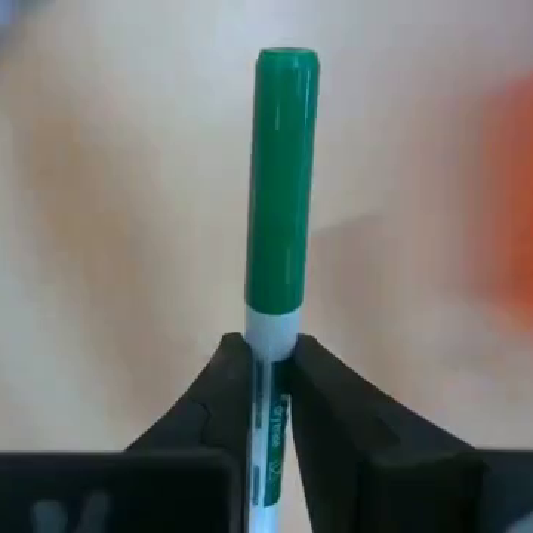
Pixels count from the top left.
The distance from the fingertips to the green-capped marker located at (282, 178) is 4.4 centimetres.
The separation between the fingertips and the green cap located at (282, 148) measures 4.9 centimetres.
